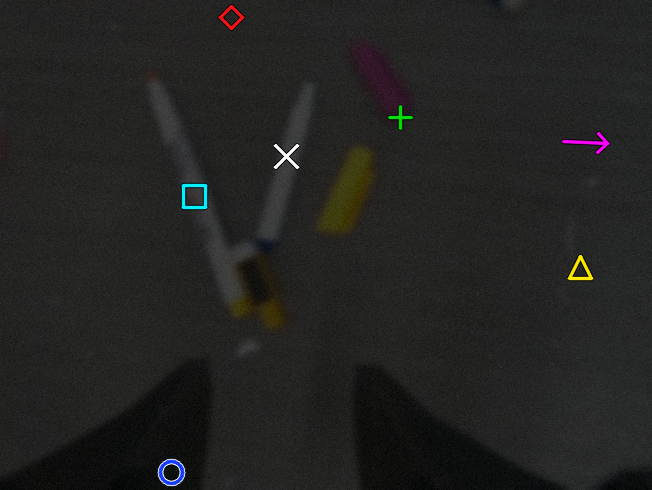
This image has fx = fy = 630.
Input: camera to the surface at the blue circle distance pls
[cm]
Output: Maybe 9.5 cm.
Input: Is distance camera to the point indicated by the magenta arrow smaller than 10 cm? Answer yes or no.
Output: No.
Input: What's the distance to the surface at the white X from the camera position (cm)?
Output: I'd say 30.2 cm.
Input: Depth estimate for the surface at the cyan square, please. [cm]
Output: Around 30.2 cm.
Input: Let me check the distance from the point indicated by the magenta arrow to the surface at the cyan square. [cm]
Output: Somewhere around 18.8 cm.
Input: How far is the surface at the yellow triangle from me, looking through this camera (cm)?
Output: It's 27.9 cm away.
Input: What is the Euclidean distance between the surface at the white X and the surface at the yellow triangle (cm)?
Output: Looks like 14.1 cm.
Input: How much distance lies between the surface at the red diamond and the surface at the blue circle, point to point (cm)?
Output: Around 27.7 cm.
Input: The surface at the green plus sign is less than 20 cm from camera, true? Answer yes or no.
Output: No.
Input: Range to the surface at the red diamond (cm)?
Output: Close to 32.7 cm.
